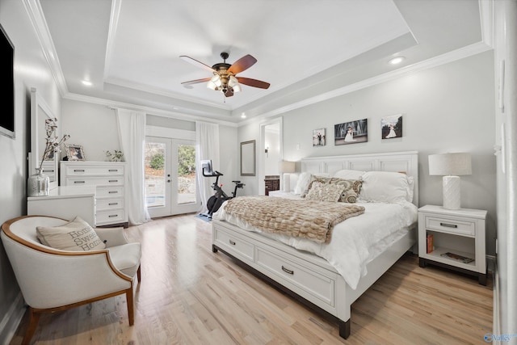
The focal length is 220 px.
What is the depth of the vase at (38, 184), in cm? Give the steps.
Endpoints: (39, 168), (39, 196)
Physical span ≈ 27.0 cm
Span in the image = 196 - 168 = 28 px
Distance = focal length × physical span / span in the image = 220 × 27.0 / 28 = 212.1 cm
